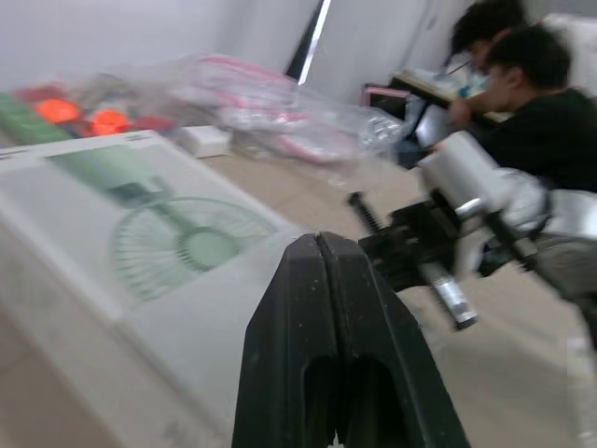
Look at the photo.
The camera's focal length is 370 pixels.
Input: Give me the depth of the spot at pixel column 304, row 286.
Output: Approximately 0.066 m.
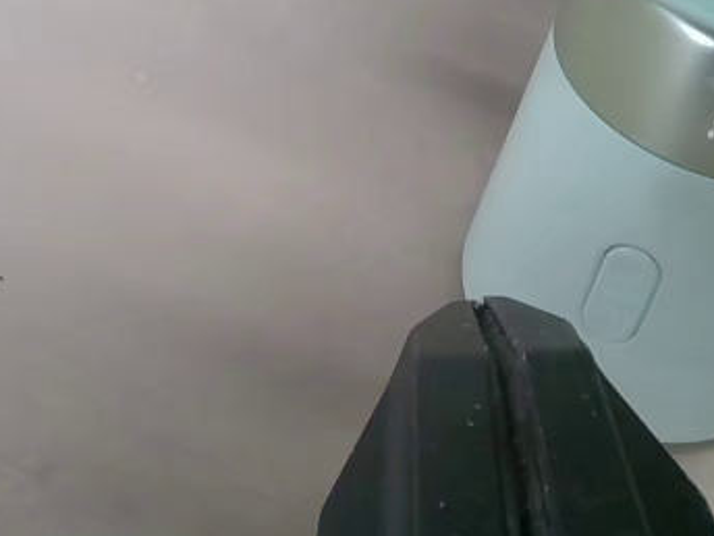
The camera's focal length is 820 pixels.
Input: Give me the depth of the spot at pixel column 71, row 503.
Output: Approximately 0.143 m.
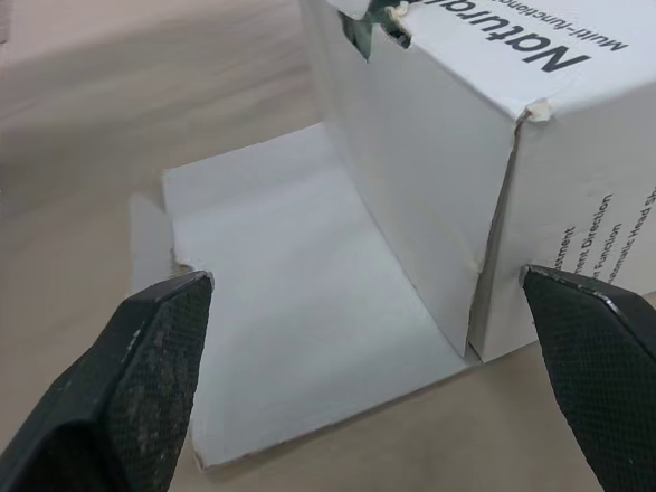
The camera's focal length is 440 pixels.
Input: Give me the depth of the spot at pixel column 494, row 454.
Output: Approximately 0.103 m.
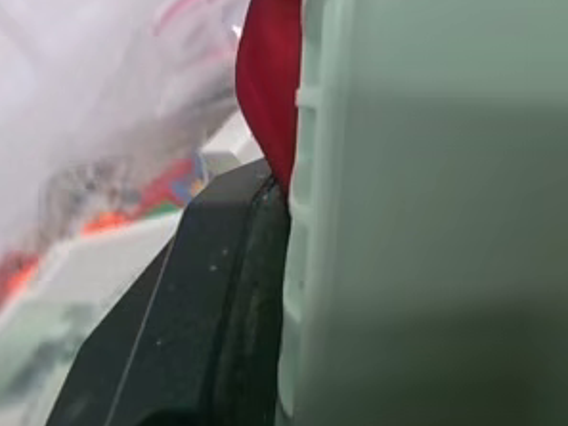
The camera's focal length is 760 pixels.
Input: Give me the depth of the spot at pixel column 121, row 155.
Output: Approximately 0.565 m.
